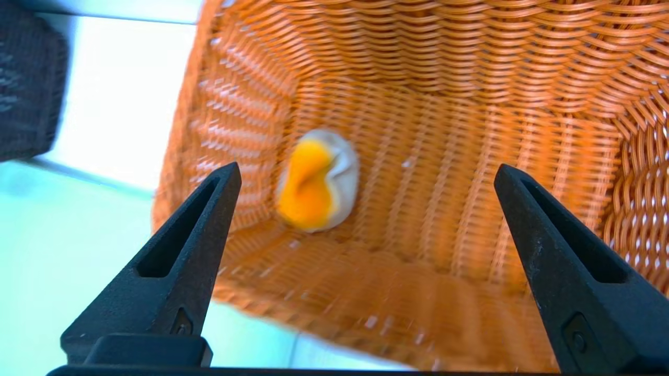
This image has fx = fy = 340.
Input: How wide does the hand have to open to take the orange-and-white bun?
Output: 52 millimeters
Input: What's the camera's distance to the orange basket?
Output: 226 millimeters
